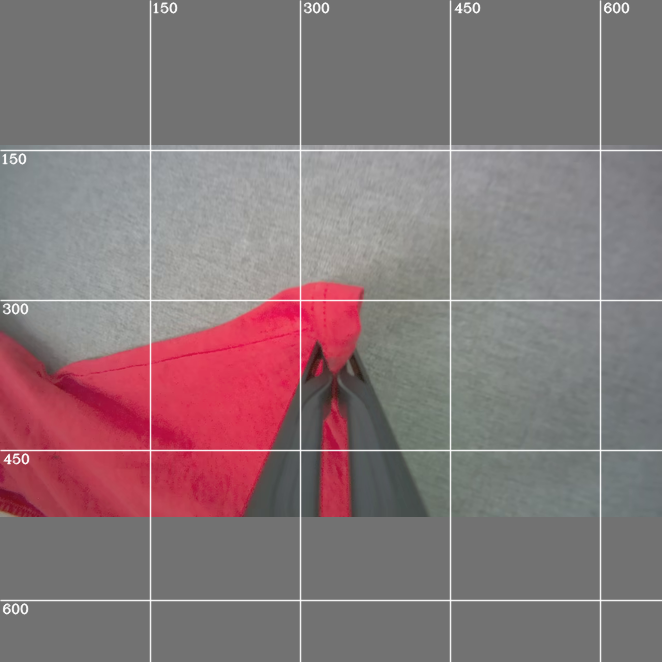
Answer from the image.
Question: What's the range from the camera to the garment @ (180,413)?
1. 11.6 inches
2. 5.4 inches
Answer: 2

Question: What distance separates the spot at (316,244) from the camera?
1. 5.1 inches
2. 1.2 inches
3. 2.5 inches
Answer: 1

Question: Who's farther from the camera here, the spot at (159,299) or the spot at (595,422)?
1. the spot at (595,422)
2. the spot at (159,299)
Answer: 2

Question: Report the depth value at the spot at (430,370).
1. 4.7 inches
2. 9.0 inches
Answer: 1

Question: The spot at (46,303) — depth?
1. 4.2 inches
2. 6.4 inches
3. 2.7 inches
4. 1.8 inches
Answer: 2

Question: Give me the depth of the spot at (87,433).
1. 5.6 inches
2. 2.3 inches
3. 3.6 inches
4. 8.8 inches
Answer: 1

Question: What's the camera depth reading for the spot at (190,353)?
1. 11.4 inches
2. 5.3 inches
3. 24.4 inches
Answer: 2

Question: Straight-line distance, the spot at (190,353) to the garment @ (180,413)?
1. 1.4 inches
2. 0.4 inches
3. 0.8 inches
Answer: 1

